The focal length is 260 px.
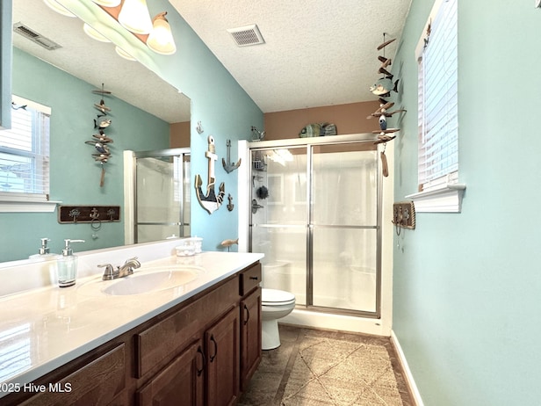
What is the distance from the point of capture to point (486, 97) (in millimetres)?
799

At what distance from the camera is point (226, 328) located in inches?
51.4

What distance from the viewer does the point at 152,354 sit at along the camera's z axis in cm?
80

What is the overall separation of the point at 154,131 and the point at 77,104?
1.56 ft

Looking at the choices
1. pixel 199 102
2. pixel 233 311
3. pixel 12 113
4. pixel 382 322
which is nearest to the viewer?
pixel 12 113

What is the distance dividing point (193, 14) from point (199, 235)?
1614mm

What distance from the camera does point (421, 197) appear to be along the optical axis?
54.8 inches

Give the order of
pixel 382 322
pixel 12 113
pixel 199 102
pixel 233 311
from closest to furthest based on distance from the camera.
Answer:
pixel 12 113
pixel 233 311
pixel 199 102
pixel 382 322

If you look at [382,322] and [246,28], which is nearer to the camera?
[246,28]

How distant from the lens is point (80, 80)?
1.13 meters

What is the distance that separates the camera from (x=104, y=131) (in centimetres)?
124

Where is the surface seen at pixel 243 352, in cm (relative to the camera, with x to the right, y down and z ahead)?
(-16, 88, 152)

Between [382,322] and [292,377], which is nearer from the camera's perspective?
[292,377]

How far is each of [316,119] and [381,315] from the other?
8.07ft

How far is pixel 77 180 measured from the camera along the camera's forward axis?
3.65ft

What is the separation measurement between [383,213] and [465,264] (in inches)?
65.7

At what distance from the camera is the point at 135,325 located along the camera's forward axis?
730 millimetres

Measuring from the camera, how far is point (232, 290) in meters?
1.40

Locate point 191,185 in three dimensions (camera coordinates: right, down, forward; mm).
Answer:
(-588, -128, 1919)

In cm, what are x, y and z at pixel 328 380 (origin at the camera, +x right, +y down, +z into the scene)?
(41, 125, 183)

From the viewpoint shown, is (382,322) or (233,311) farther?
(382,322)

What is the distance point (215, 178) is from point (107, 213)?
3.64 feet

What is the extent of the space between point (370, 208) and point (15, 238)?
9.23 feet
